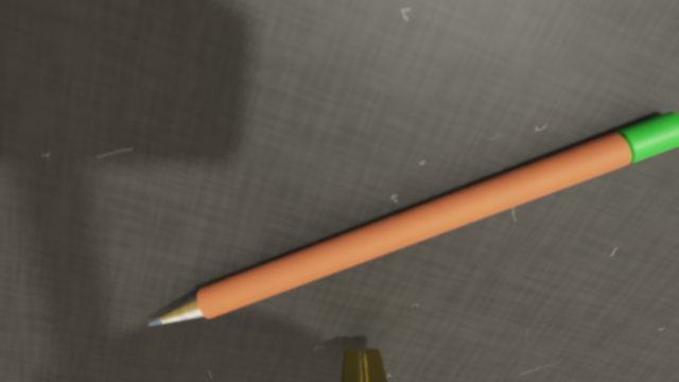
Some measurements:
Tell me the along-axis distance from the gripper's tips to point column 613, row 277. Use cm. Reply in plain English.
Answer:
Counting only the direction the gripper points, point column 613, row 277 is ahead of the jaw tips by 1.0 centimeters.
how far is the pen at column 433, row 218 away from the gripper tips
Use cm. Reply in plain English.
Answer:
Measured from the fingertips, the pen at column 433, row 218 is 5.0 centimeters away.
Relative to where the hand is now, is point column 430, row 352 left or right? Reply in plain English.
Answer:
From the hand's current position, point column 430, row 352 is to the right.
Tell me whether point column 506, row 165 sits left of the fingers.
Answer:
No.
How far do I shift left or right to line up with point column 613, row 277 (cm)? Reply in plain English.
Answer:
The TCP must translate sideways to align with point column 613, row 277, by 7.1 centimeters right.
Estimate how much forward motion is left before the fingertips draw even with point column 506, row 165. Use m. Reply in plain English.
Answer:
In the pointing direction, the distance still to close between the jaws and point column 506, row 165 is 0.006 meters.
